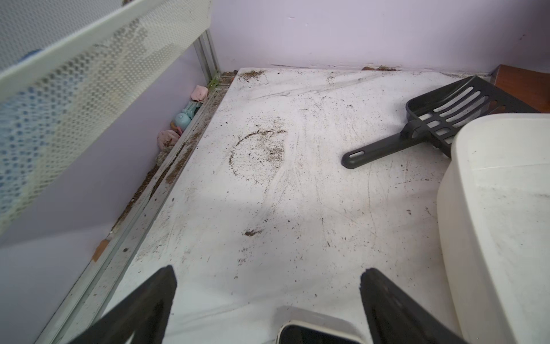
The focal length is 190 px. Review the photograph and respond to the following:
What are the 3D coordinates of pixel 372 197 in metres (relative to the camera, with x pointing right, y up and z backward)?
(0.123, -0.032, -0.233)

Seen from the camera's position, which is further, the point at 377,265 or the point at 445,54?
the point at 445,54

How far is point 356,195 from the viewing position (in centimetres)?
23.8

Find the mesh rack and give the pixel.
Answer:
(89,75)

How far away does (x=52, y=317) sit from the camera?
0.217 meters

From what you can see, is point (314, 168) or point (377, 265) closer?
point (377, 265)

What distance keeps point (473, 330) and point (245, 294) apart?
6.91 inches

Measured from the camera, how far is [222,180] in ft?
0.895

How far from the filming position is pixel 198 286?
0.650 ft

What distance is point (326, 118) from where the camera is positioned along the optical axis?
32.5 centimetres

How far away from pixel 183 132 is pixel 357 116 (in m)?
0.322

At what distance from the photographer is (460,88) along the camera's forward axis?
293 millimetres

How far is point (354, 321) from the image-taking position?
0.168 meters

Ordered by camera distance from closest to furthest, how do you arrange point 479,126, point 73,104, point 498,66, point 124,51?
point 73,104, point 124,51, point 479,126, point 498,66

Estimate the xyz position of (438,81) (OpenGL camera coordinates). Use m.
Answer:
(0.304, 0.148, -0.348)

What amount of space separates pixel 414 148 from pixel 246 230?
25.2 cm

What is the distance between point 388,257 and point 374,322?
0.140 meters

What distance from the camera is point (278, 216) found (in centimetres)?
23.3
